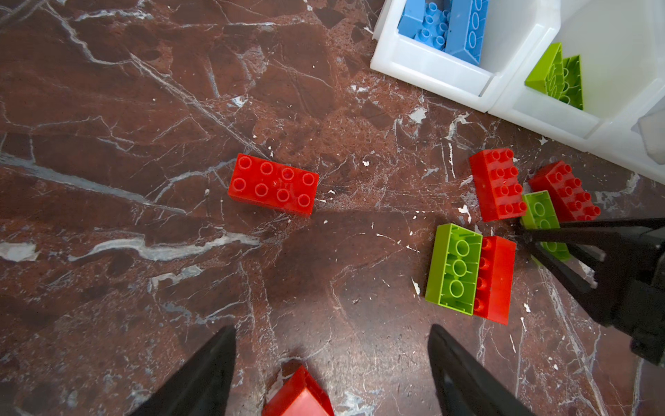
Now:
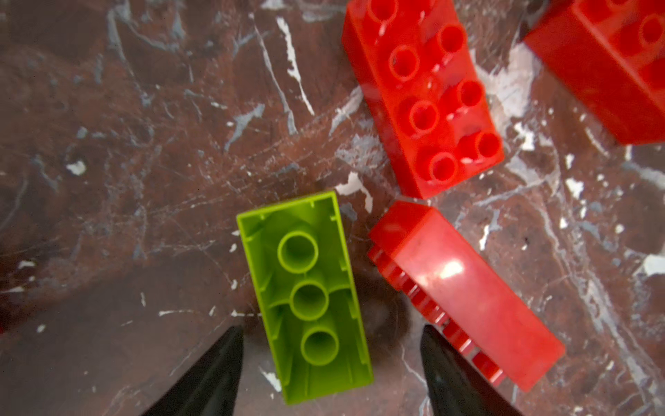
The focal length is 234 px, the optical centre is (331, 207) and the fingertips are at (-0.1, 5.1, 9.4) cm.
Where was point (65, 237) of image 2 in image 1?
[351, 187]
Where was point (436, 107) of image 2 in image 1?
[502, 193]
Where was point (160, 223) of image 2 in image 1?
[389, 196]
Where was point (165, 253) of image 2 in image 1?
[387, 209]
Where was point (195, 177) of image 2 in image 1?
[408, 184]
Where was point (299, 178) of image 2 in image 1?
[445, 199]
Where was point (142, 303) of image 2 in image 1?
[371, 227]
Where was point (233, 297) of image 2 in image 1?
[409, 239]
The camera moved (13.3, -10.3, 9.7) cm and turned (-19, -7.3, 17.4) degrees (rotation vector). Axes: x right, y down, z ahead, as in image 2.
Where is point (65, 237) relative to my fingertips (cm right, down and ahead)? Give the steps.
Same point in image 1: (351, 187)
Lens distortion: small
Without the rotation = (351, 187) rotated by (19, 7.3, -17.4) degrees = (364, 93)
Parallax in x = 364 − 65 = 299 px
Pixels from centre = 364 − 331 = 33 px
Depth = (focal length × move right − pixels from centre × move ahead) ÷ parallax = (234 × 13.3 − 33 × 9.7) ÷ 299 = (3112.2 − 320.1) ÷ 299 = 2792.1 ÷ 299 = 9.3 cm
Right of the camera = (x − centre x) × depth ÷ focal length = (65 − 331) × 9.3 ÷ 234 = -10.6 cm
Down from the camera = (y − centre y) × depth ÷ focal length = (237 − 207) × 9.3 ÷ 234 = 1.2 cm
From the fingertips = (right, down, depth) − fingertips = (-10.6, 1.2, 9.3) − (-0.1, 5.1, 9.4) = (-10.5, -3.9, -0.1) cm
If I closed now, would that point be between the fingertips? no
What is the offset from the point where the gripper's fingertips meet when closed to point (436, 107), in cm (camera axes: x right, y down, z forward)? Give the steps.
Same point in image 1: (502, 193)
Lens distortion: small
Without the rotation = (502, 193) rotated by (19, 7.3, -17.4) degrees = (551, 33)
Parallax in x = 551 − 436 = 115 px
Pixels from centre = 551 − 331 = 220 px
Depth = (focal length × move right − pixels from centre × move ahead) ÷ parallax = (234 × 13.3 − 220 × 9.7) ÷ 115 = (3112.2 − 2134) ÷ 115 = 978.2 ÷ 115 = 8.5 cm
Right of the camera ≈ 3.9 cm
Down from the camera ≈ -3.4 cm
From the fingertips = (right, down, depth) − fingertips = (3.9, -3.4, 8.5) − (-0.1, 5.1, 9.4) = (4.0, -8.5, -0.9) cm
If I closed now, would that point be between the fingertips? no
